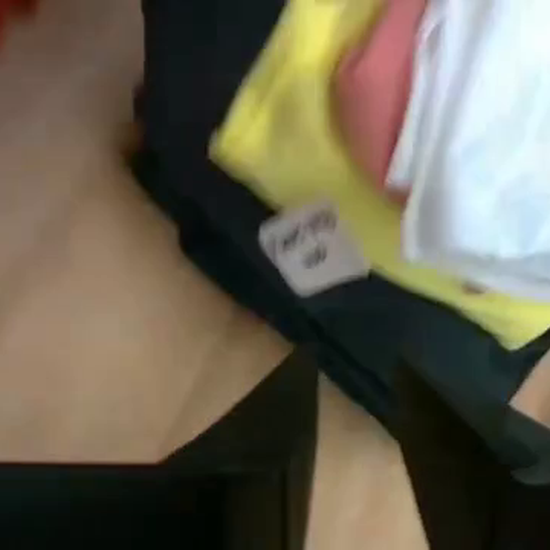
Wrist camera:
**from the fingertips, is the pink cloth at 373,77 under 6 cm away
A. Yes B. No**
B

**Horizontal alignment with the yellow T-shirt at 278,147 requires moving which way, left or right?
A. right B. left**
B

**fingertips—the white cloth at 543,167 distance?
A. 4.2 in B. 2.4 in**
A

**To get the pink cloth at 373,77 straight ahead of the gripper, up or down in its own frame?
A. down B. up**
B

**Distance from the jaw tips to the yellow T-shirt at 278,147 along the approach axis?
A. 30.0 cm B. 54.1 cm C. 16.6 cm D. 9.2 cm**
D

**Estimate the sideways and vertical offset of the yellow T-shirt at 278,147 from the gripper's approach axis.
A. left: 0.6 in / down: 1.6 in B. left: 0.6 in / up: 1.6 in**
B

